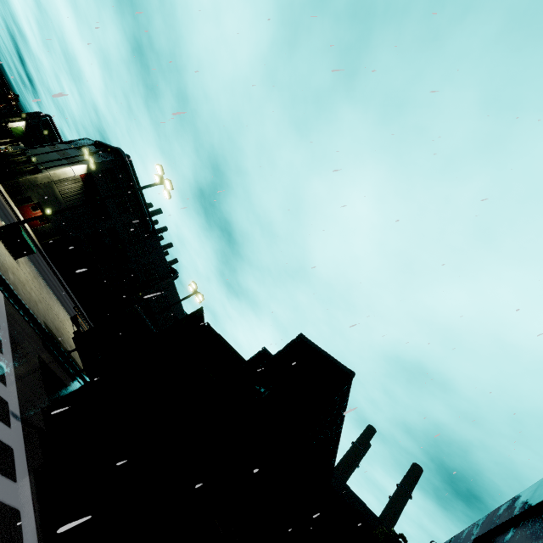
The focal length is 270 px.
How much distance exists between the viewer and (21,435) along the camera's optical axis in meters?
6.46

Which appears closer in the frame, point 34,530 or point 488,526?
point 34,530

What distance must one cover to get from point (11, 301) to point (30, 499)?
9064 mm

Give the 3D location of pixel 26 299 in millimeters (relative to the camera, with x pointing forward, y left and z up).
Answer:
(12906, 11636, -1351)

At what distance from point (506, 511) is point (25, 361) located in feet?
60.5

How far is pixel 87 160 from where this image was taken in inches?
1534

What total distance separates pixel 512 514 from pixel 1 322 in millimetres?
19107

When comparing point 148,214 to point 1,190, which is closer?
point 1,190

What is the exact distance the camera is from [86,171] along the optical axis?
120 feet

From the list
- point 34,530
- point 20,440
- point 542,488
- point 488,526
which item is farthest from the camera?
point 488,526

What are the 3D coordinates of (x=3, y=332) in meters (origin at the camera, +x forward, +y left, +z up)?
(8.95, 8.82, -2.00)

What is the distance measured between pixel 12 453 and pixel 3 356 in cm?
348

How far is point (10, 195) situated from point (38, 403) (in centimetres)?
3658

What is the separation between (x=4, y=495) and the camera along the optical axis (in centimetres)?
485

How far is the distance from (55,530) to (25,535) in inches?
28.1

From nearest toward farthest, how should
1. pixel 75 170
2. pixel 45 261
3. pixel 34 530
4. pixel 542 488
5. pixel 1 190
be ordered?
pixel 34 530
pixel 542 488
pixel 1 190
pixel 45 261
pixel 75 170

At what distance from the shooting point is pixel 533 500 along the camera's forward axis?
894cm

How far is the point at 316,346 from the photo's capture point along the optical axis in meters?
10.3

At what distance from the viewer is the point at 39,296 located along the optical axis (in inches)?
640

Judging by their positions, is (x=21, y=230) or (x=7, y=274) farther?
(x=21, y=230)

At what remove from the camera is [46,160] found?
39625 millimetres

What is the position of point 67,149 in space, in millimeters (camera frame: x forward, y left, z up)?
(46469, 34924, 20838)

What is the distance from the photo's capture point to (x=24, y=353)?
966 cm
